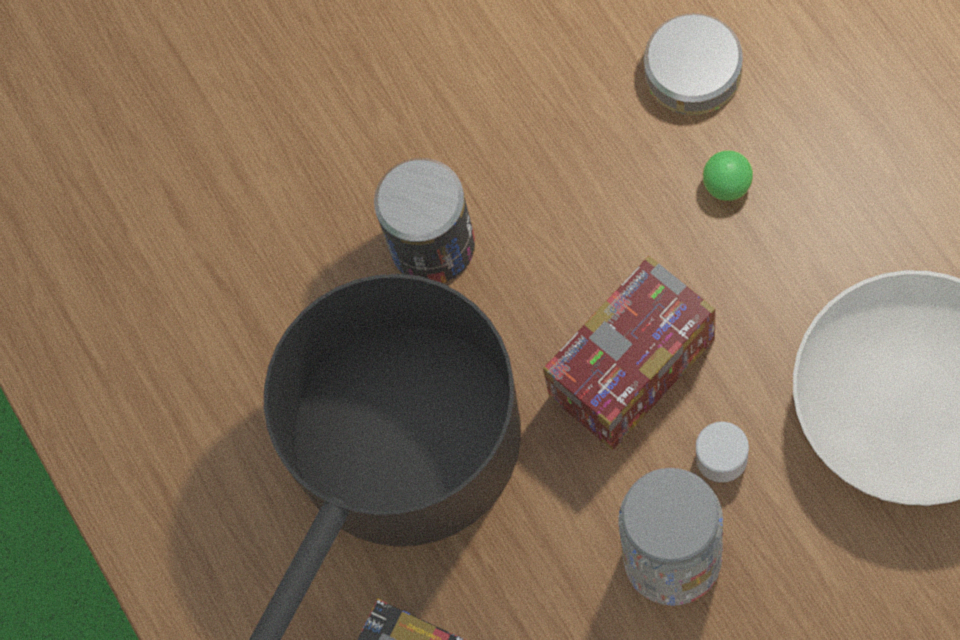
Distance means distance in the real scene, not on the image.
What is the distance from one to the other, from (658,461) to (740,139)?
298 mm

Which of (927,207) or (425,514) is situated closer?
(425,514)

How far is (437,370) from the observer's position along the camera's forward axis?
190.5 cm

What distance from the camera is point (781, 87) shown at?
6.454 feet

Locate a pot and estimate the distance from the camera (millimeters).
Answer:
[388,420], 1894 millimeters

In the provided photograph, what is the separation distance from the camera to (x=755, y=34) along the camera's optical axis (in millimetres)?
1987

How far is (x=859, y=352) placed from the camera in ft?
6.139

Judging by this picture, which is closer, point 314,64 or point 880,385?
point 880,385

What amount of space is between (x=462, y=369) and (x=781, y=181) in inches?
12.57

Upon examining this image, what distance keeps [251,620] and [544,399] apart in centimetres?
30.4

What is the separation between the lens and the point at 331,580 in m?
1.856

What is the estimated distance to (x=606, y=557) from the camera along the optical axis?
184.1 cm

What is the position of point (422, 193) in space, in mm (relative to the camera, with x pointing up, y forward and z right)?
(103, 1845, -47)

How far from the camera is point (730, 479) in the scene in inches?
72.75

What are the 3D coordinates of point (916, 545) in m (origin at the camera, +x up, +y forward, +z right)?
(-0.182, 1.821, 0.352)

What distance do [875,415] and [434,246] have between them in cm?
38.8

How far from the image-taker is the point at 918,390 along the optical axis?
1.860 m

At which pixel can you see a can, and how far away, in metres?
[693,64], 1.944 metres
